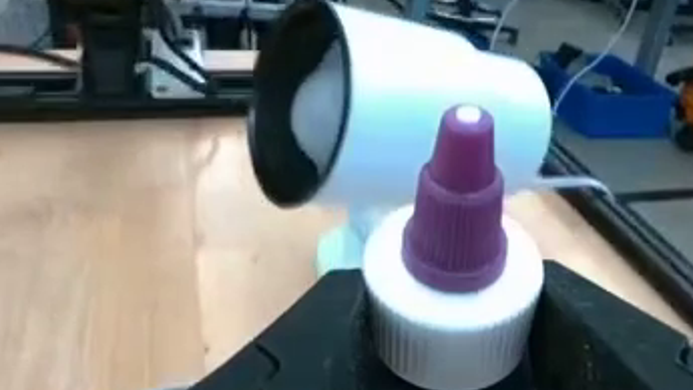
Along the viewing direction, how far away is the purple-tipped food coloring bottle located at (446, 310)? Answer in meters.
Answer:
0.091 m
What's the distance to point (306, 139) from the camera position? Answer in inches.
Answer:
14.3 in
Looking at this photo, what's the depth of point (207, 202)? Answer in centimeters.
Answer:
50.3 cm
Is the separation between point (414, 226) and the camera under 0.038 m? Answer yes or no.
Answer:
no
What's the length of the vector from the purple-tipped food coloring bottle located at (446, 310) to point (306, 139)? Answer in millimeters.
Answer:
277 mm
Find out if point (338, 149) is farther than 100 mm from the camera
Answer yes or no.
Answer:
yes
